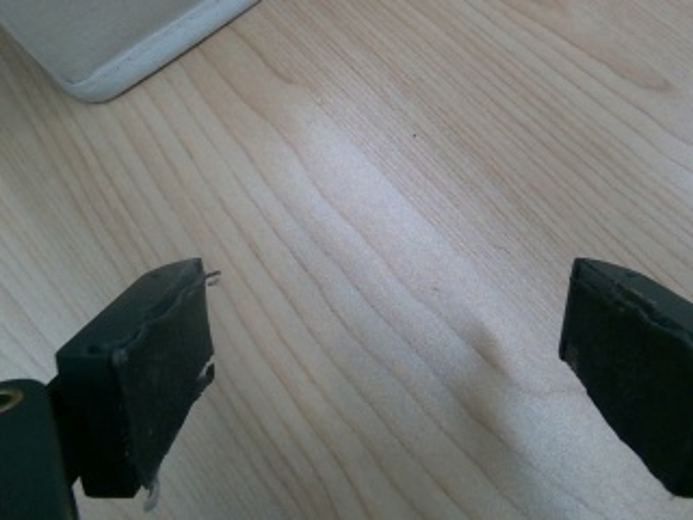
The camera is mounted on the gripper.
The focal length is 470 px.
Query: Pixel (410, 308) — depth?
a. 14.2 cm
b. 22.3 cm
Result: a. 14.2 cm
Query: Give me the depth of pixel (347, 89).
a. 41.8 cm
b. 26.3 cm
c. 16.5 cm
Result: c. 16.5 cm
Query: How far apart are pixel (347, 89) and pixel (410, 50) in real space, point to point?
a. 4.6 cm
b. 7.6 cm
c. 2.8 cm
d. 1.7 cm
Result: c. 2.8 cm
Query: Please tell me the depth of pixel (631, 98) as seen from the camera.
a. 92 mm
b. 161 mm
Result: b. 161 mm
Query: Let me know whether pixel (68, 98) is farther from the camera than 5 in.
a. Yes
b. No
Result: a. Yes
